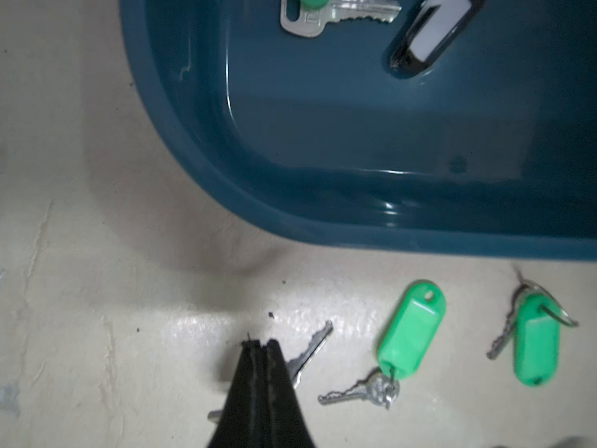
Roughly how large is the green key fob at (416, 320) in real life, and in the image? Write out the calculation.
Real span ≈ 4.9 cm
Endpoints: (389, 376), (435, 284)
Span in the image = √((435 - 389)² + (376 - 284)²) = 103 px
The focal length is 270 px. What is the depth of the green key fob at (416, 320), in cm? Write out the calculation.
Depth = focal length × real span / span in the image = 270 × 4.9 / 103 = 12.8 cm
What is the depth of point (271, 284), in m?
0.13
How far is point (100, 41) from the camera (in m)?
0.12
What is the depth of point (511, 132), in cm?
12.6
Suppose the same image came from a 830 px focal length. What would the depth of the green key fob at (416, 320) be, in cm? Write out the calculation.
Depth = focal length × real span / span in the image = 830 × 4.9 / 103 = 39.5 cm
